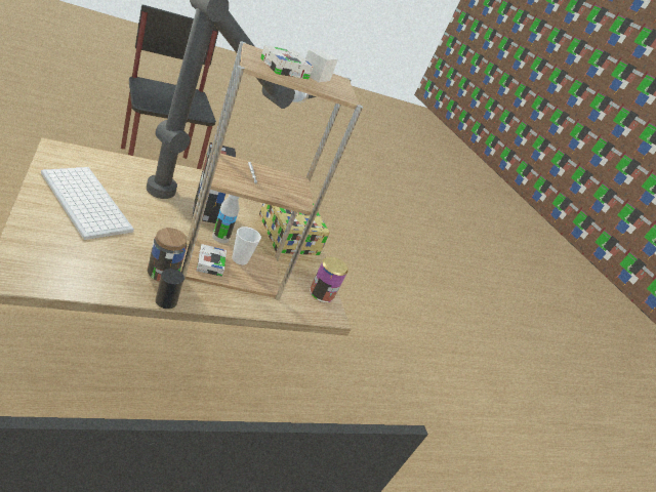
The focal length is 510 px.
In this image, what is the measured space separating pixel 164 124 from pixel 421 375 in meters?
1.690

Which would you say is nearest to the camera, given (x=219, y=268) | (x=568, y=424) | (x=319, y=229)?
(x=219, y=268)

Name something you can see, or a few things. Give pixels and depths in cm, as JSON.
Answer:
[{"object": "can", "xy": [328, 279], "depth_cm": 134.8}, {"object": "block", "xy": [321, 65], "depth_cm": 105.6}, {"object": "cylinder", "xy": [169, 288], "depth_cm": 113.0}, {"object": "jar", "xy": [166, 251], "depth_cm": 117.1}]

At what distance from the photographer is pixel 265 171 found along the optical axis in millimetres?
1264

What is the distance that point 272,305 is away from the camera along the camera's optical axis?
1.310 metres

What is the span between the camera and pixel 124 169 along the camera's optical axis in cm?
154.7

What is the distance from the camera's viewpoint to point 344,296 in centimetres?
272.8

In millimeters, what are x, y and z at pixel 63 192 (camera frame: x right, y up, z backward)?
(-705, 143, -1329)

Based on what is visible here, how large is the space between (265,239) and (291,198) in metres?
0.355

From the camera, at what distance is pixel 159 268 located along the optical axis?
1.197m

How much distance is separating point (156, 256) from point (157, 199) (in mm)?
360

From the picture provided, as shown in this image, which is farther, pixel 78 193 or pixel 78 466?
pixel 78 193

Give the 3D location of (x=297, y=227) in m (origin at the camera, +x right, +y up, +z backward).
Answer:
(-0.089, 0.055, -1.480)

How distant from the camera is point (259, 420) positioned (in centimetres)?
192.7

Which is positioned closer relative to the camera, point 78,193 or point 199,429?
point 199,429

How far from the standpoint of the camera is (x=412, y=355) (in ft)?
8.394

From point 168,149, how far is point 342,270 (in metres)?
0.597

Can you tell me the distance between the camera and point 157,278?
3.983 feet
